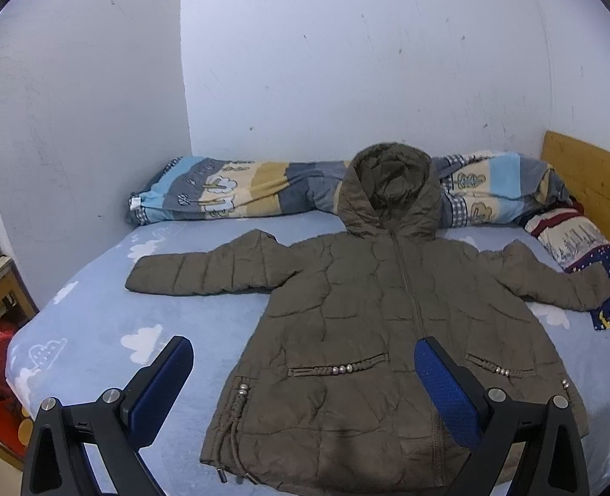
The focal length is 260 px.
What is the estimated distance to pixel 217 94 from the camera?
111.9 cm

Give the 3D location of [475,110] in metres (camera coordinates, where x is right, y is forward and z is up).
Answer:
(0.806, 0.934, 0.666)

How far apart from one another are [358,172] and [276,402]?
0.567 metres

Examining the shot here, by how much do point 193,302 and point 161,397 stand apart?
0.461 meters

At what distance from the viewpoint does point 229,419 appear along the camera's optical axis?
0.251m

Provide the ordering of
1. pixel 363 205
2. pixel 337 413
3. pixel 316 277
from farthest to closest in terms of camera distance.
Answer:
pixel 363 205, pixel 316 277, pixel 337 413

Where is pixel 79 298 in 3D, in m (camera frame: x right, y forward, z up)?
(-0.600, 0.498, -0.123)

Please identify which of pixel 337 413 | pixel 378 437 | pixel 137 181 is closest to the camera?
pixel 378 437

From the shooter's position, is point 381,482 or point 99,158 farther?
point 99,158

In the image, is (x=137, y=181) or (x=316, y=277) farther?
(x=137, y=181)

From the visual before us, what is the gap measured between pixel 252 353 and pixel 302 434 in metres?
0.132

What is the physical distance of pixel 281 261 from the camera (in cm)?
52.7

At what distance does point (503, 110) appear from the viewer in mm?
883

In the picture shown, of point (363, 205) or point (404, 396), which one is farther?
point (363, 205)

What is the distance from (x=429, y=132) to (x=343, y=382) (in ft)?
3.815

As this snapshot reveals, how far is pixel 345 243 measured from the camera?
62.3 centimetres

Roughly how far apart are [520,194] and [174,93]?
1.543 meters

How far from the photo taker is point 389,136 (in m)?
1.100

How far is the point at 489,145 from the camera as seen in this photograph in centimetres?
99.4

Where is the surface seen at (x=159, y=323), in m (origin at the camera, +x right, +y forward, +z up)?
(-0.284, 0.439, -0.144)

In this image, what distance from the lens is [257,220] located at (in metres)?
0.837

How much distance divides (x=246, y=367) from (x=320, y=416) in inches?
4.61

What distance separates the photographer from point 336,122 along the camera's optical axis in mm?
1114
